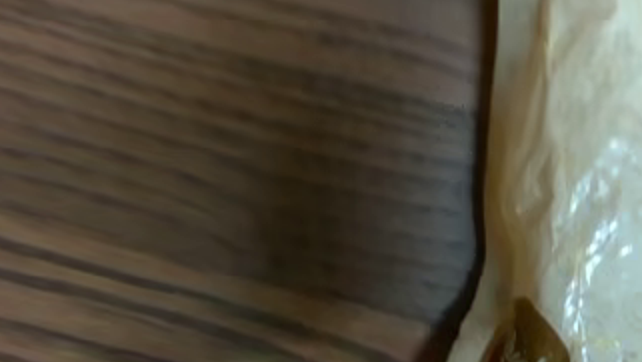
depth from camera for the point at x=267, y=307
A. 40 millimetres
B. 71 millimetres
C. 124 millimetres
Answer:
C. 124 millimetres
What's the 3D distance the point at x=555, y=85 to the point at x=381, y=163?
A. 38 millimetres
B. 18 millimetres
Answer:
A. 38 millimetres
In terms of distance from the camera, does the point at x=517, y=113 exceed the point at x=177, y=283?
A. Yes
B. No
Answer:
B. No
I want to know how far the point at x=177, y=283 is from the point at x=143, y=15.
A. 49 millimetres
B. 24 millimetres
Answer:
A. 49 millimetres
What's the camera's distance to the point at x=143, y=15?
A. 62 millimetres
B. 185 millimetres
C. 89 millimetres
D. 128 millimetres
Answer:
D. 128 millimetres
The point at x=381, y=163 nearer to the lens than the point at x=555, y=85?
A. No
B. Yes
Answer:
A. No
